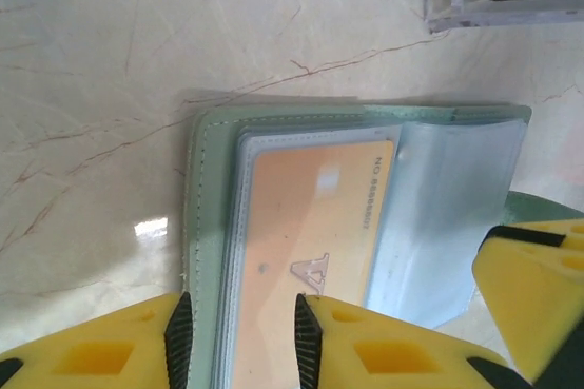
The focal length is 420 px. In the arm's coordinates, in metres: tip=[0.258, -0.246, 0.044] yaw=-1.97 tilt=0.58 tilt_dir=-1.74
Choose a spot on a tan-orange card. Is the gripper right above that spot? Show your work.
Tan-orange card: at (315, 200)
Where the gripper would land: (200, 270)
Offset right in the picture ≈ 0.037 m
Offset up in the picture ≈ 0.012 m
Picture right, in the arm's axes = (cos(yaw), sin(yaw)) = (cos(-1.97), sin(-1.97)) = (-0.389, -0.921)
Picture up, in the arm's axes = (-sin(yaw), cos(yaw)) = (0.921, -0.389)
Move = offset right × picture right + offset up × picture up = 0.037 × (-0.389, -0.921) + 0.012 × (0.921, -0.389) = (-0.003, -0.039) m
Goal = tip + move = (0.258, -0.246) + (-0.003, -0.039) = (0.255, -0.285) m
Distance to move = √((-0.003)² + (-0.039)²) = 0.039 m
Lined up (within 0.02 m)? 0.039 ≥ 0.02, so no
